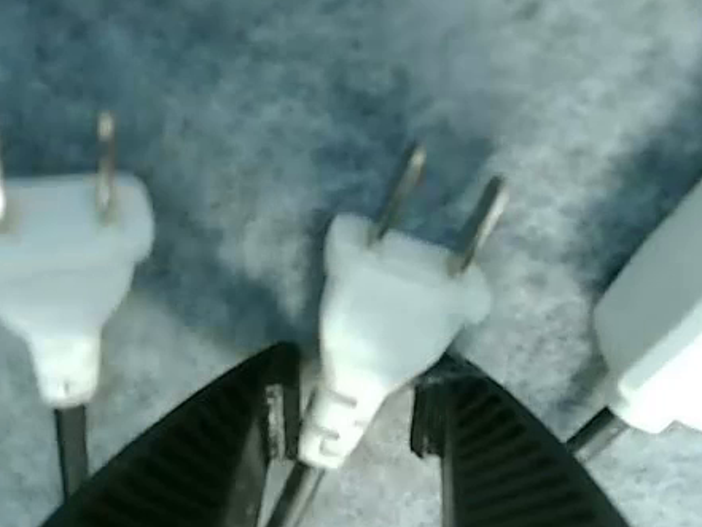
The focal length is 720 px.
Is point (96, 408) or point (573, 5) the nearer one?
point (573, 5)

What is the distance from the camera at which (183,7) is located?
0.09m

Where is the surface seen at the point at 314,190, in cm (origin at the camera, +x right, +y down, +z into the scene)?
(-0.5, -1.1, 10.4)

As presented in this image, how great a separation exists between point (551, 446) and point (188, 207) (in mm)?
61

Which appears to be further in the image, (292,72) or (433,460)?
(433,460)

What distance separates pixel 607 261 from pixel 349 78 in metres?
0.05

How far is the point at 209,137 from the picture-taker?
3.93 inches

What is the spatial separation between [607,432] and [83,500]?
8.1 cm

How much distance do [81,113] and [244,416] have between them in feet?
0.16

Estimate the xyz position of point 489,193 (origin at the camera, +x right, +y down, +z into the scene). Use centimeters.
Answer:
(2.0, -1.0, 10.3)

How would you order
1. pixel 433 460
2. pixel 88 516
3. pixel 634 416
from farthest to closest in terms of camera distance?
pixel 433 460, pixel 634 416, pixel 88 516

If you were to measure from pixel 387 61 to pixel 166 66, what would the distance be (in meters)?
0.03

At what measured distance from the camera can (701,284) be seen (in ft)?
0.31

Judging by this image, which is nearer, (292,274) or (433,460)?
(292,274)

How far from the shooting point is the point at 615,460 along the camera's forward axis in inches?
5.34

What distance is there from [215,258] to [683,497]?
102 millimetres

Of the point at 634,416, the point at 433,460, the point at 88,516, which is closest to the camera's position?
the point at 88,516

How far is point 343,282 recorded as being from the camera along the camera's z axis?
0.313 feet

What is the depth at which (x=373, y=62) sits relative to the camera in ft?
0.31

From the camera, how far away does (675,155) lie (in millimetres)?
100

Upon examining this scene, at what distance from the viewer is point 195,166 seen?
10.2cm

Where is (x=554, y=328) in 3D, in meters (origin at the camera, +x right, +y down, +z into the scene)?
(0.033, 0.011, 0.118)

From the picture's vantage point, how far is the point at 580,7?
0.09m
